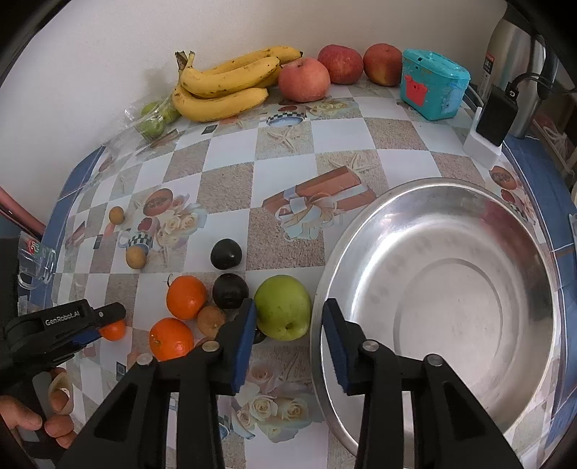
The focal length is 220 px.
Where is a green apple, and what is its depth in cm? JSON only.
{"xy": [283, 303], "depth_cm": 12.0}
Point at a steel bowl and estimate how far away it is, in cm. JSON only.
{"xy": [437, 267], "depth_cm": 14.9}
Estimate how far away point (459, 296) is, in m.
0.137
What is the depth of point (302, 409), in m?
0.130
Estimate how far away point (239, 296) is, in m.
0.158
